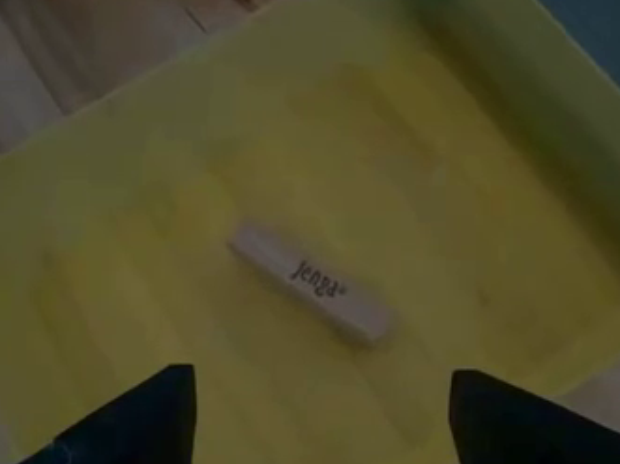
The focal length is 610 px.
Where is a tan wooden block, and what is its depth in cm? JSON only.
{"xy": [311, 283], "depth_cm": 25.3}
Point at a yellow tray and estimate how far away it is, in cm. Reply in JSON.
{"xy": [566, 152], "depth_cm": 26.7}
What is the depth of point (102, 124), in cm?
25.6
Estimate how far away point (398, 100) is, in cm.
30.4
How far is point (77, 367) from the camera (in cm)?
27.9
